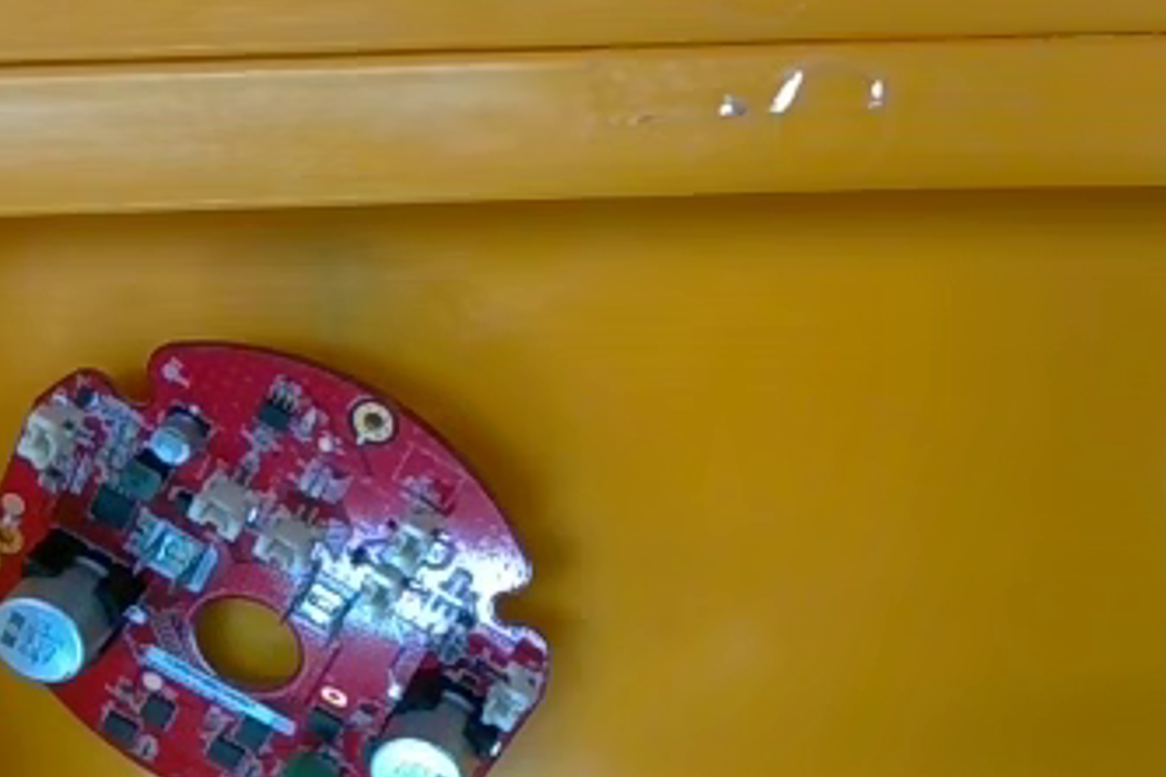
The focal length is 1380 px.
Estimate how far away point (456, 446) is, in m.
0.225
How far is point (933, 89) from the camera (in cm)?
14.3
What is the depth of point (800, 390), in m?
0.222
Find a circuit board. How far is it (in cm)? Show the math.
Location: (390, 575)
Edges: (37, 400), (489, 764)
Apparent size = sqrt((489 - 37)^2 + (764 - 400)^2) = 580 px
Physical size ≈ 9.1 cm
Distance = focal length * physical size / apparent size = 1380 * 9.1 / 580 = 21.7 cm
